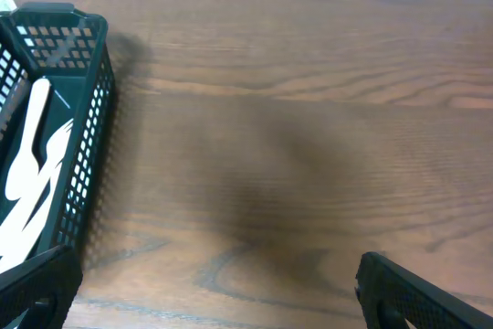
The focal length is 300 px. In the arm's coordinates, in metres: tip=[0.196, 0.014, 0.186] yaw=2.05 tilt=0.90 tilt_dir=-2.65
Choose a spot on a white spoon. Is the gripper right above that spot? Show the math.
White spoon: pixel (23, 172)
Going straight down, the gripper lands at: (219, 299)
Offset right in the image ≈ -0.212 m
Offset up in the image ≈ 0.121 m
Image right, in the arm's axes = (cos(yaw), sin(yaw)) = (cos(2.05), sin(2.05)) = (-0.461, 0.887)
Image up, in the arm's axes = (-sin(yaw), cos(yaw)) = (-0.887, -0.461)
Move = offset right × image right + offset up × image up = -0.212 × (-0.461, 0.887) + 0.121 × (-0.887, -0.461) = (-0.010, -0.244) m
Goal = tip + move = (0.196, 0.014) + (-0.010, -0.244) = (0.186, -0.230) m
Length of the move = √((-0.010)² + (-0.244)²) = 0.244 m
Lined up (within 0.02 m)? 0.244 ≥ 0.02, so no
